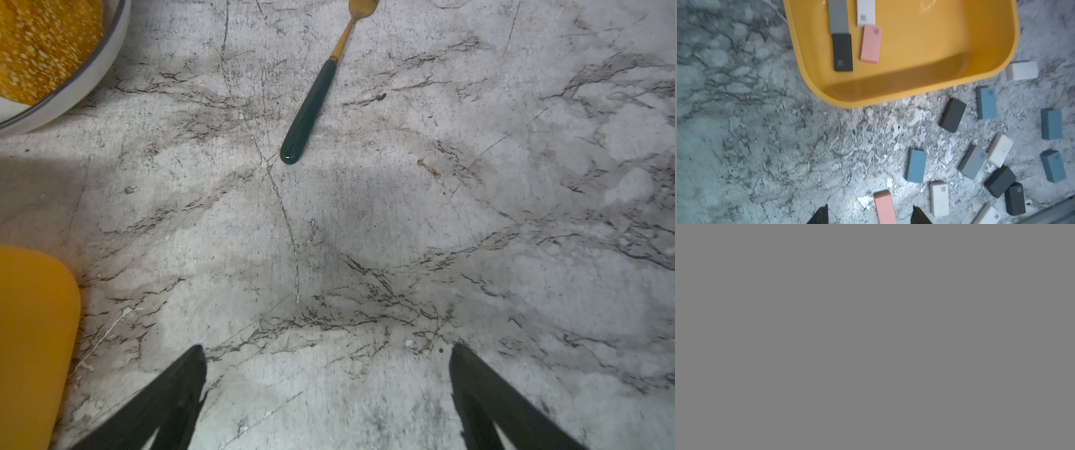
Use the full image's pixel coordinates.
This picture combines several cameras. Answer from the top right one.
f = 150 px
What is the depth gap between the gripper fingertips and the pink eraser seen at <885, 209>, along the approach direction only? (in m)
0.078 m

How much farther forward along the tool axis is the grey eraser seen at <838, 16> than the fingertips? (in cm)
17.4 cm

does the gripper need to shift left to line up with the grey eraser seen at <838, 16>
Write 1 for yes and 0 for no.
1

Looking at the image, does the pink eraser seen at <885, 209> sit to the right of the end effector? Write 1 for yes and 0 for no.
1

